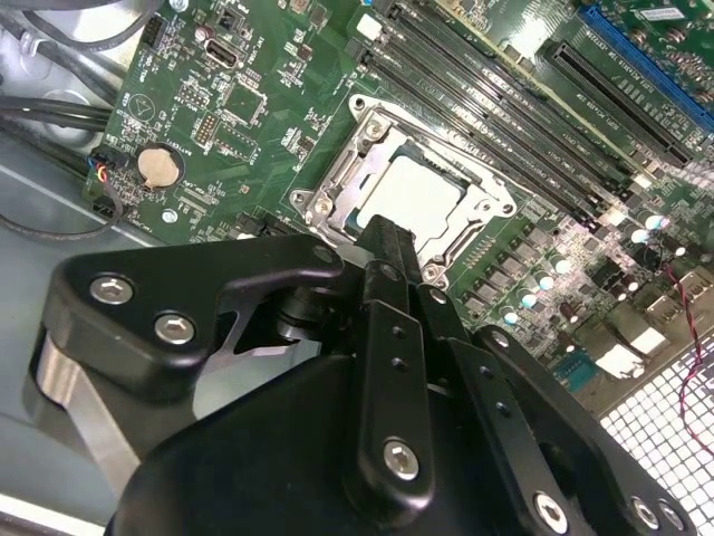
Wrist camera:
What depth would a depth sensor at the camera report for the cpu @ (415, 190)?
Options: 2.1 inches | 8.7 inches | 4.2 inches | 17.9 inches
8.7 inches
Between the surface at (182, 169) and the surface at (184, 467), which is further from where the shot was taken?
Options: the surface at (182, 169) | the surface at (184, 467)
the surface at (182, 169)
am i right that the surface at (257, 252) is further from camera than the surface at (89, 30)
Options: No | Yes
No
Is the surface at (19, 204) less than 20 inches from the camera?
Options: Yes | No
Yes
